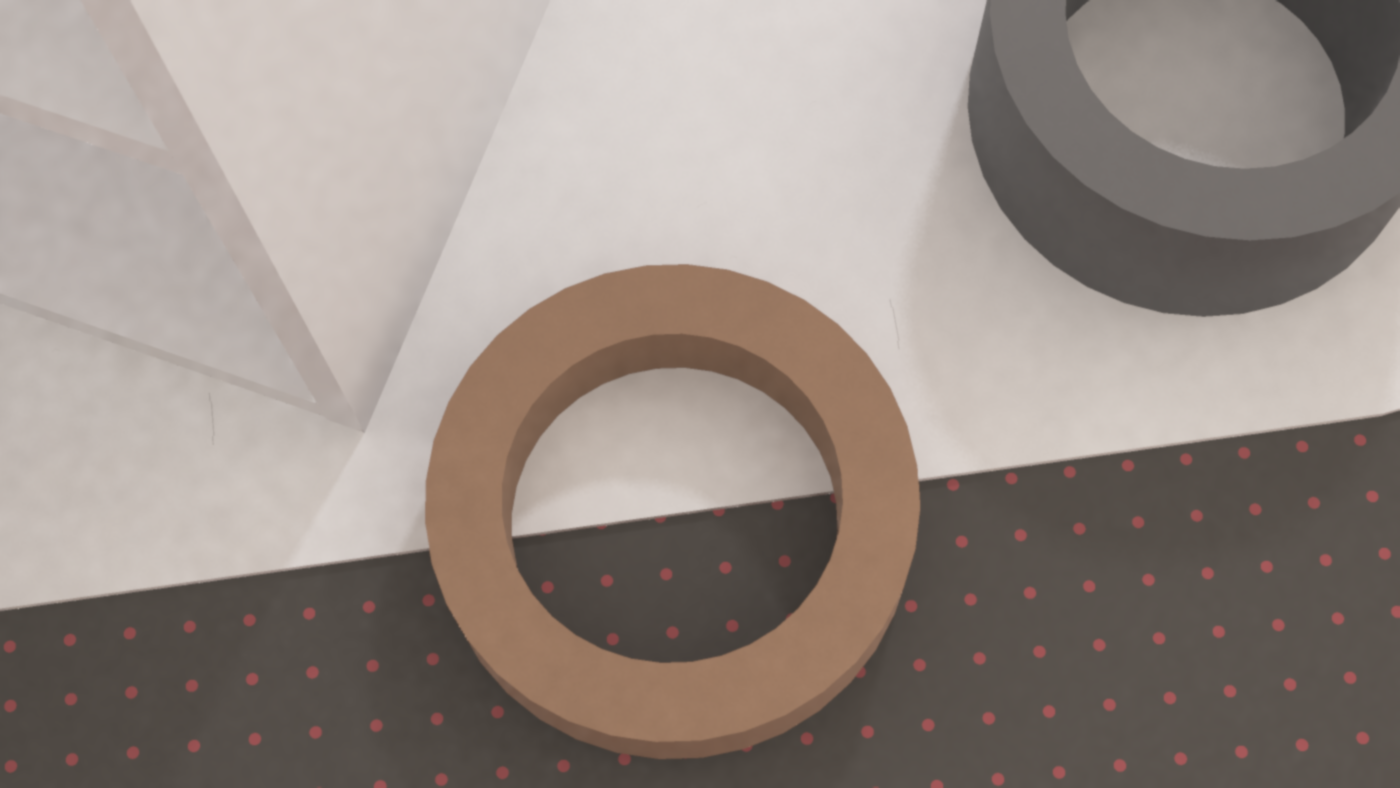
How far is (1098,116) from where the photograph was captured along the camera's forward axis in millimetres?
478

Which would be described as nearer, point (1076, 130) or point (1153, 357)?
point (1076, 130)

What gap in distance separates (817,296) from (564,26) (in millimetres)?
96

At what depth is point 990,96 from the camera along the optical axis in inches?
19.62

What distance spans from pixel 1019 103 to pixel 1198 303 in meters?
0.069

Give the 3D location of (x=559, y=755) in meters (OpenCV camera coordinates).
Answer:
(-0.032, 0.082, 0.485)

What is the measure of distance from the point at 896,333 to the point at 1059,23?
0.082 meters

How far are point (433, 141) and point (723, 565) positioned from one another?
0.386ft

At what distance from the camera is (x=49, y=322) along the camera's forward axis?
517 millimetres

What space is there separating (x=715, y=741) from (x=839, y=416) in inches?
3.05

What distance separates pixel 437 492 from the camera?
47.8 centimetres

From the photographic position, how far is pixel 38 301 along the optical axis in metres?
0.509

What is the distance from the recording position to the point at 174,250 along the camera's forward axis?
0.512 metres

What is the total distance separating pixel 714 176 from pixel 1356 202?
0.498 ft

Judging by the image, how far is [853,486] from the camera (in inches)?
18.78

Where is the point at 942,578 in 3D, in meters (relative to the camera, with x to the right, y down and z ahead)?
(0.056, 0.043, 0.497)

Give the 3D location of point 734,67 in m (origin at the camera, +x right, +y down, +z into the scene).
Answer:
(0.009, -0.082, 0.537)

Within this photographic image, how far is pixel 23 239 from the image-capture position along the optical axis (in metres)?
0.514

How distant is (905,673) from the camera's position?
1.608 ft
